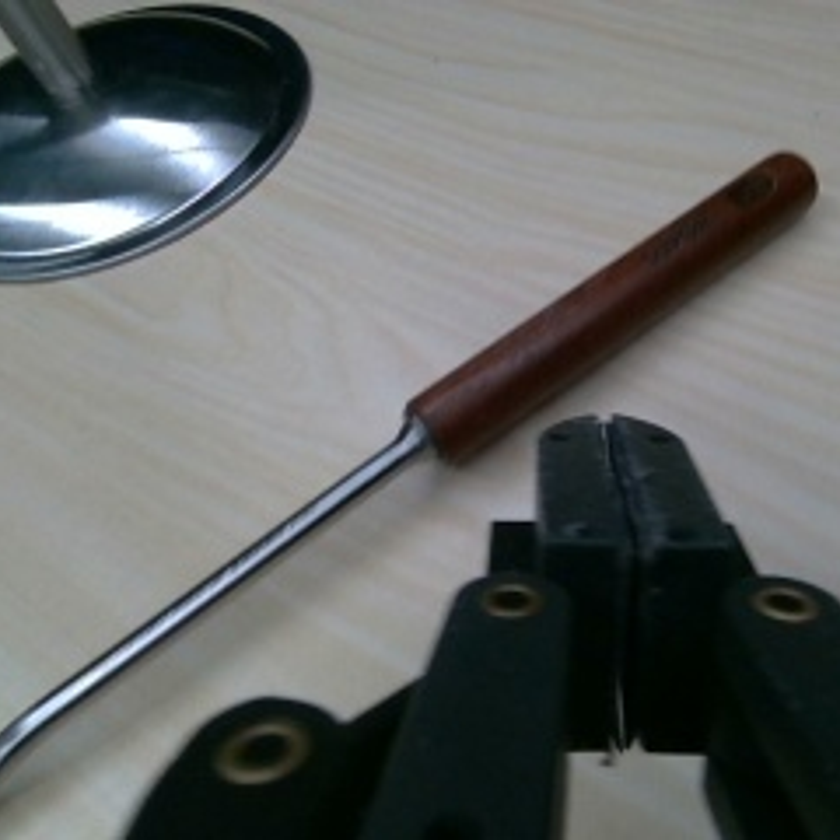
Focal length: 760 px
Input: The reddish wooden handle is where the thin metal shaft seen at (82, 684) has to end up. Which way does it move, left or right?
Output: right
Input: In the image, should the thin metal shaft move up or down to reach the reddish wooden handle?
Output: up
